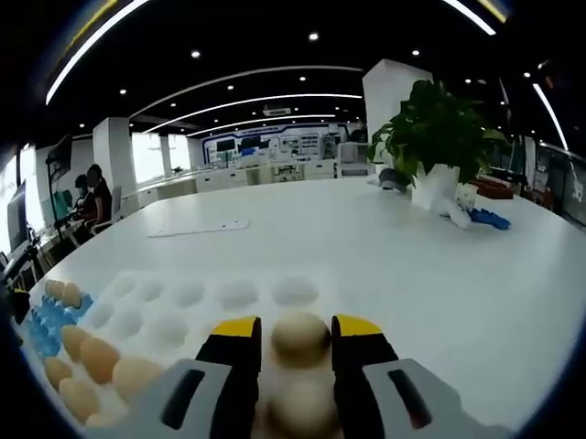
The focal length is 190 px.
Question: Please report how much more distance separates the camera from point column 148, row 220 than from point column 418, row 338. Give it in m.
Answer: About 0.45 m

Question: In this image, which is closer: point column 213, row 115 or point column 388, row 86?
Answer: Point column 388, row 86

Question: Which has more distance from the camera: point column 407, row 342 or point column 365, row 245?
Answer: Point column 365, row 245

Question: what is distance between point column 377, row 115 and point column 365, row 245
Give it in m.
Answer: About 3.57 m

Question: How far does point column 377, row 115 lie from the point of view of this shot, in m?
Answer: About 2.87 m

